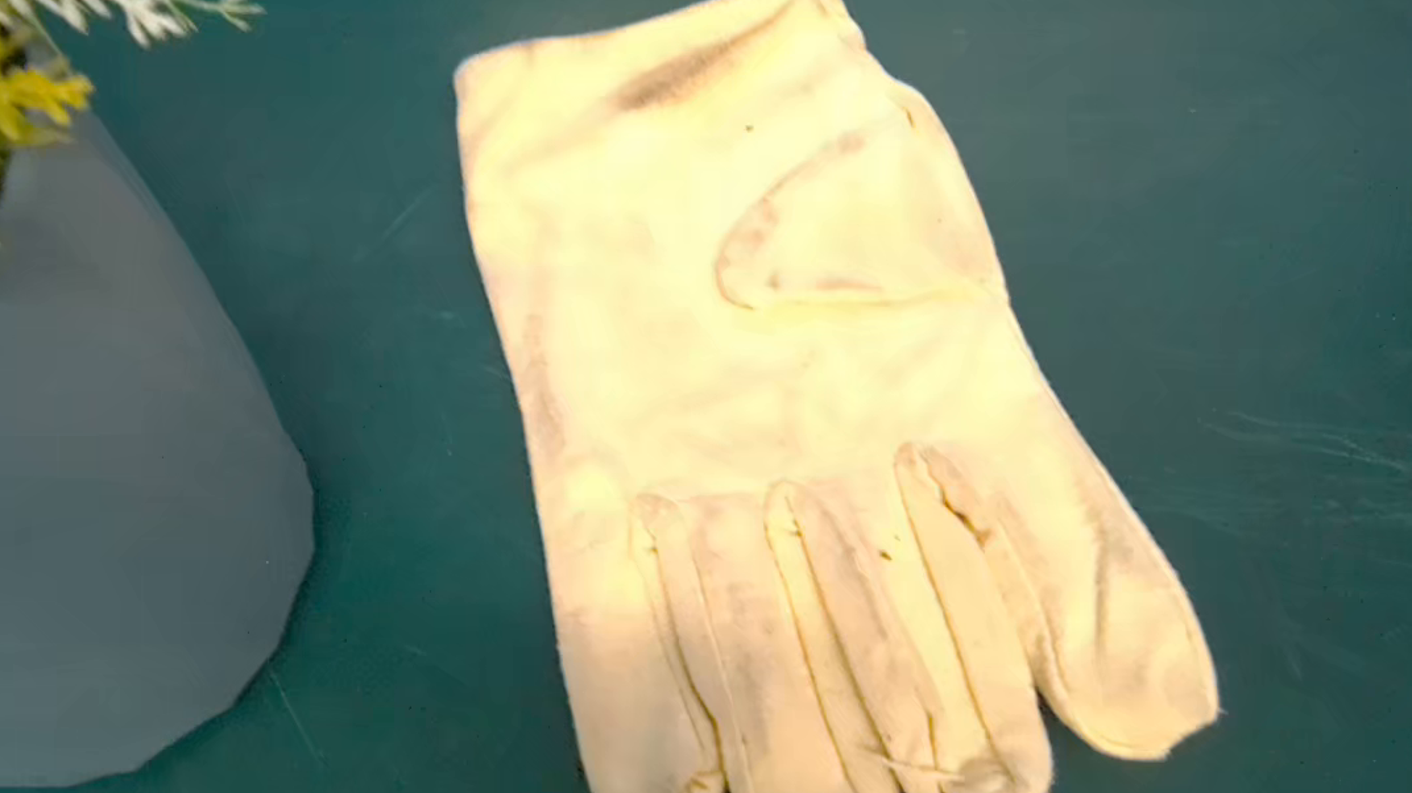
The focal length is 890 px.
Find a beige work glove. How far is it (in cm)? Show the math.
Position in the image: (843, 535)
Edges: (537, 496), (1038, 370)
Span in pixels = sqrt((1038 - 537)^2 + (496 - 370)^2) = 517 px
Real span ≈ 12.7 cm
Distance from the camera = focal length * real span / span in pixels = 890 * 12.7 / 517 = 21.9 cm
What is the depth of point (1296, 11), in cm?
26.8
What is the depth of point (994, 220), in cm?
24.7
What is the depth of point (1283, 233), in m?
0.234
